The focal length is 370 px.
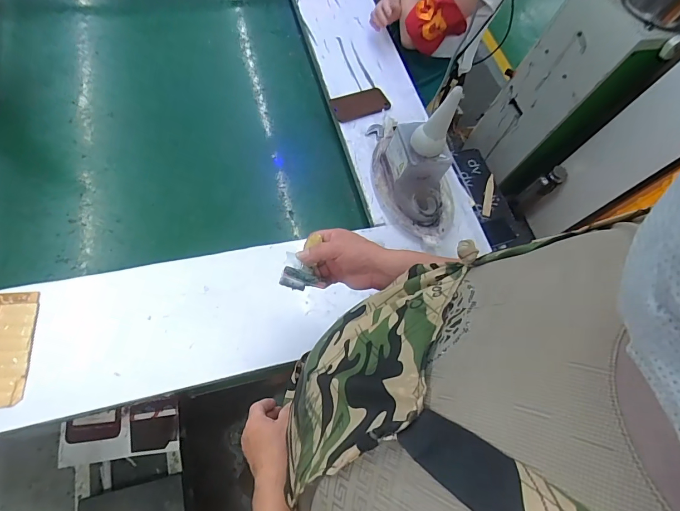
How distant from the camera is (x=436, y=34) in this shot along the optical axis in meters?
1.07

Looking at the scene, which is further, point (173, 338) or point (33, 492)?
point (33, 492)

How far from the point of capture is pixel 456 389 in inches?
8.47

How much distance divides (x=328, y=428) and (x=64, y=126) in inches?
39.69

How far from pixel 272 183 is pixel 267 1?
2.364 feet

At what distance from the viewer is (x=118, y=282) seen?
2.239 ft

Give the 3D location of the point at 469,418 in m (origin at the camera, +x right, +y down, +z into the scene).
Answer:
(0.065, 0.083, 0.195)

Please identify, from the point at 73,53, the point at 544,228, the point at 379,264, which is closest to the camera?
the point at 379,264

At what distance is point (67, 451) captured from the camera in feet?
3.04

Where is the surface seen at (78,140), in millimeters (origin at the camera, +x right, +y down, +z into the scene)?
(-644, -283, 863)

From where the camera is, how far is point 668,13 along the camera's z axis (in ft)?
4.02

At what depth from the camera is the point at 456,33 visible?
106.6cm

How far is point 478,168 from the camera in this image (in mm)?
1158

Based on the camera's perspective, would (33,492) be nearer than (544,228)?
Yes

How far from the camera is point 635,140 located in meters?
1.45

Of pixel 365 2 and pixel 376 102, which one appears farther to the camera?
pixel 365 2

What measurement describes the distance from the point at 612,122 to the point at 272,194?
52.00 inches

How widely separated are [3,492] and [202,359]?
43.77 inches

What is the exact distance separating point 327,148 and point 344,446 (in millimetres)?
828

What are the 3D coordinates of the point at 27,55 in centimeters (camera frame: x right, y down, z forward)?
(-82.9, -53.0, 92.0)

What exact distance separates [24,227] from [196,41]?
2.227 feet

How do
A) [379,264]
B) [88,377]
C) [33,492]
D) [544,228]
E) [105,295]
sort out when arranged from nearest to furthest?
[379,264] < [88,377] < [105,295] < [33,492] < [544,228]

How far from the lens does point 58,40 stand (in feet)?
3.18
